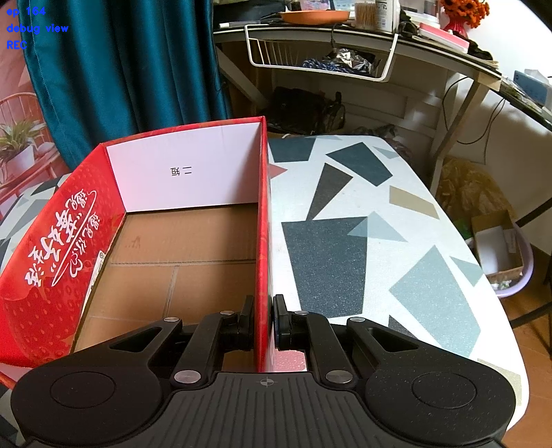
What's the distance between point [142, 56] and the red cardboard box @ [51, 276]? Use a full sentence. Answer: Point [142, 56] and the red cardboard box @ [51, 276] sit about 0.477 m from each other.
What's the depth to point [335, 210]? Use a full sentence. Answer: The image puts point [335, 210] at a depth of 0.357 m.
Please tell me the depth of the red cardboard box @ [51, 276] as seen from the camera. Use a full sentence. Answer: The depth of the red cardboard box @ [51, 276] is 0.192 m.
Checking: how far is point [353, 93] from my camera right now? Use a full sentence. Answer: The z-distance from the camera to point [353, 93] is 0.918 m.
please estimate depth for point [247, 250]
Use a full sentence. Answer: Seen from the camera, point [247, 250] lies at a depth of 0.305 m.
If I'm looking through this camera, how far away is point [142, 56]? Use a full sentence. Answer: From the lens, point [142, 56] is about 0.397 m away.
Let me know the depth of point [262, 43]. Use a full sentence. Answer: The camera is separated from point [262, 43] by 0.519 m.
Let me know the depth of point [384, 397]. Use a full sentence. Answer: Point [384, 397] is at a depth of 0.046 m.
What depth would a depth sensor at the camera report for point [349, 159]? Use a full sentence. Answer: The distance from the camera to point [349, 159] is 0.455 m.
